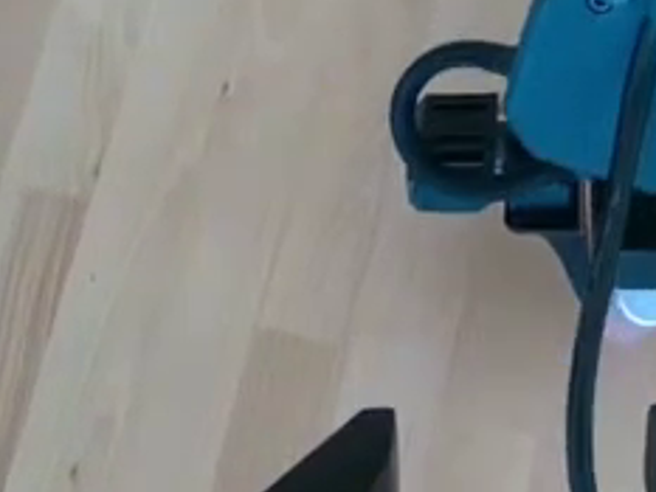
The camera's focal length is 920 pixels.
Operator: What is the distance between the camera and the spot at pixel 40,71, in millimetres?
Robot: 492 millimetres
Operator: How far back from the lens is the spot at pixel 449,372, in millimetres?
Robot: 426 millimetres
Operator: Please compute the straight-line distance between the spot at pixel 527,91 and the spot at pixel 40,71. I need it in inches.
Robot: 13.1 inches
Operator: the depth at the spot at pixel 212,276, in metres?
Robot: 0.452 metres
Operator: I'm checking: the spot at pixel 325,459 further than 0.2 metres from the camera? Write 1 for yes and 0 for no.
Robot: 0
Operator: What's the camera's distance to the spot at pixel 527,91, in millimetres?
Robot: 229 millimetres
